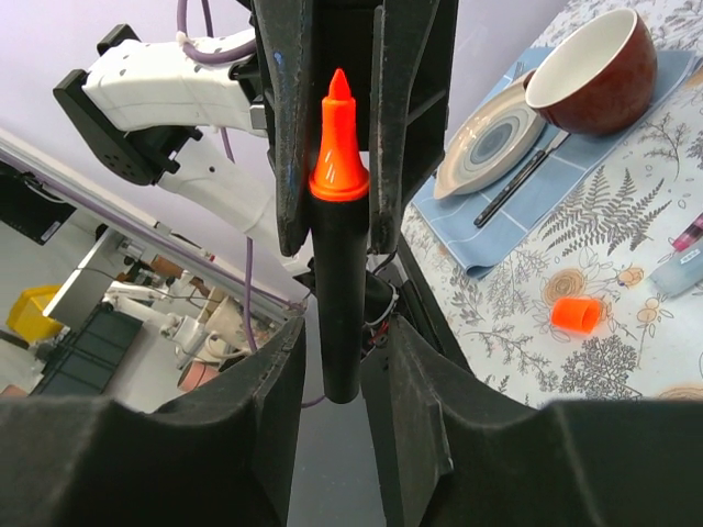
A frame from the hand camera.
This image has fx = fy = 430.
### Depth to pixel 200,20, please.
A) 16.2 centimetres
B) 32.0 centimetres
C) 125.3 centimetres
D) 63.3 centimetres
D)

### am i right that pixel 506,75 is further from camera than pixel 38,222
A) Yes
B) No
B)

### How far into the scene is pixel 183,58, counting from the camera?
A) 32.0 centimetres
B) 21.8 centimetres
A)

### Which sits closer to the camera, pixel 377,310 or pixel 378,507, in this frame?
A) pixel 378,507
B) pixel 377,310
A)

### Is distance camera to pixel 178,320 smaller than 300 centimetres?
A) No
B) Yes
B)

